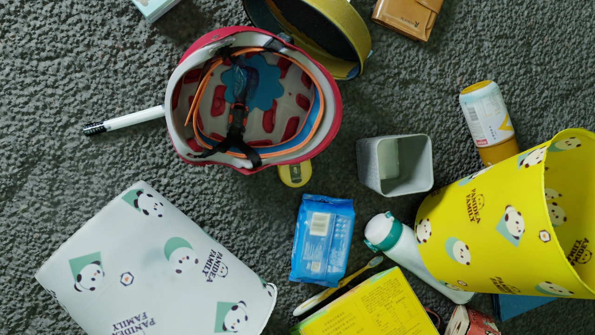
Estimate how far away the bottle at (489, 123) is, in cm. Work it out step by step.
Opposite edges: (475, 83), (503, 160)
Physical span across the line of sight ≈ 14.6 cm
Span in the image = sqrt((503 - 475)^2 + (160 - 83)^2) = 82 px
Focal length ≈ 430 px
Distance from the camera = focal length * physical span / span in the image = 430 * 14.6 / 82 = 76.6 cm
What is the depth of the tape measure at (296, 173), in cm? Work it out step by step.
Opposite edges: (279, 176), (312, 170)
Physical span across the line of sight ≈ 5.6 cm
Span in the image = sqrt((312 - 279)^2 + (176 - 170)^2) = 34 px
Distance from the camera = focal length * physical span / span in the image = 430 * 5.6 / 34 = 70.8 cm
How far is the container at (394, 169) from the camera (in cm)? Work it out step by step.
Opposite edges: (356, 165), (432, 165)
Physical span across the line of sight ≈ 12.4 cm
Span in the image = 432 - 356 = 76 px
Distance from the camera = focal length * physical span / span in the image = 430 * 12.4 / 76 = 70.2 cm
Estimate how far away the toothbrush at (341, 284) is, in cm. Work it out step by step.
Opposite edges: (292, 314), (383, 257)
Physical span across the line of sight ≈ 19.1 cm
Span in the image = sqrt((383 - 292)^2 + (314 - 257)^2) = 107 px
Distance from the camera = focal length * physical span / span in the image = 430 * 19.1 / 107 = 76.8 cm
